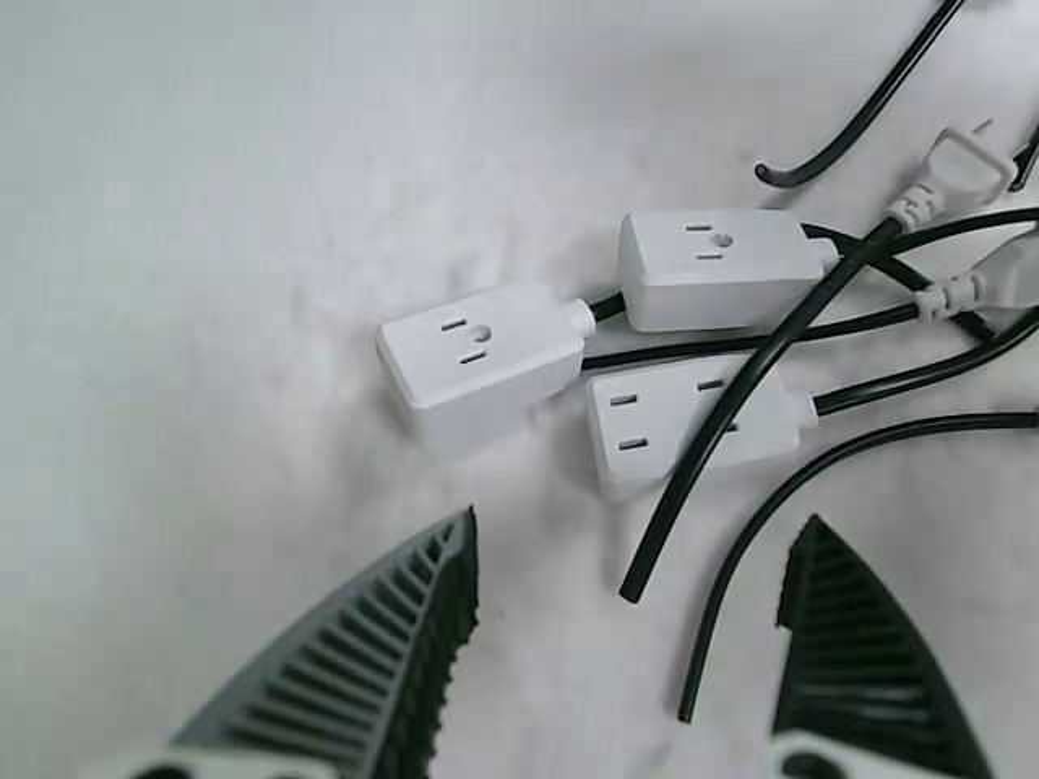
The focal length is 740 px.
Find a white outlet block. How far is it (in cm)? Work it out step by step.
Position in the image: (474, 361)
Edges: (395, 398), (585, 337)
Size in pixels = √((585 - 395)² + (398 - 337)²) = 200 px
Actual size ≈ 4.5 cm
Distance from the camera = focal length × actual size / size in pixels = 740 × 4.5 / 200 = 16.6 cm
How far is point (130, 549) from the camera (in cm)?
18.5
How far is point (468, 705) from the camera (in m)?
0.17
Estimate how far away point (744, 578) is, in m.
0.17
